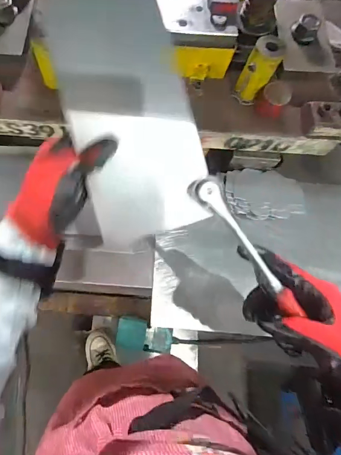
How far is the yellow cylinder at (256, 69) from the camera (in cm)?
49.3
